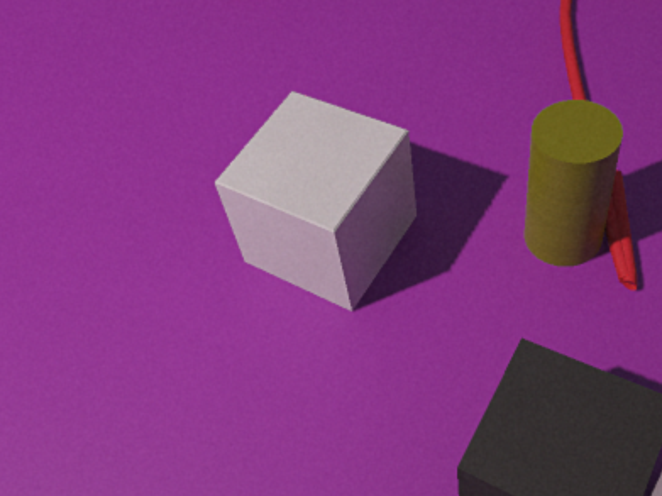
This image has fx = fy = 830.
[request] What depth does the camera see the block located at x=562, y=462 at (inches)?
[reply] 8.2 in
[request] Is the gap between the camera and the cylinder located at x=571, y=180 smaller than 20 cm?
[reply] no
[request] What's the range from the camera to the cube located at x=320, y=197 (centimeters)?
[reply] 26.3 cm
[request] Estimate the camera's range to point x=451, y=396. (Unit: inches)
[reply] 10.6 in
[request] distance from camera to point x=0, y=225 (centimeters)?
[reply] 34.0 cm
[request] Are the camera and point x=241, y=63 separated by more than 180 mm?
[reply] yes
